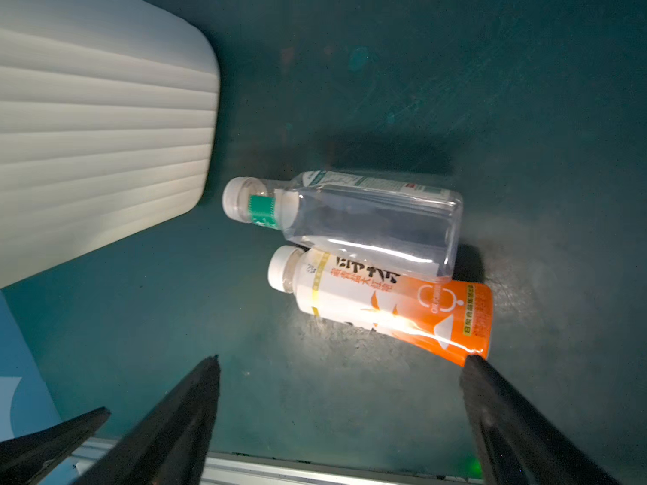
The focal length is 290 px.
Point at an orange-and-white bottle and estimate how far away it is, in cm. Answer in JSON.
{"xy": [435, 316], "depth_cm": 20.4}
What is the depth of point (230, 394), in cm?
38.9
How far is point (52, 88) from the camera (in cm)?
16.4
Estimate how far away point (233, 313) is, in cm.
35.2
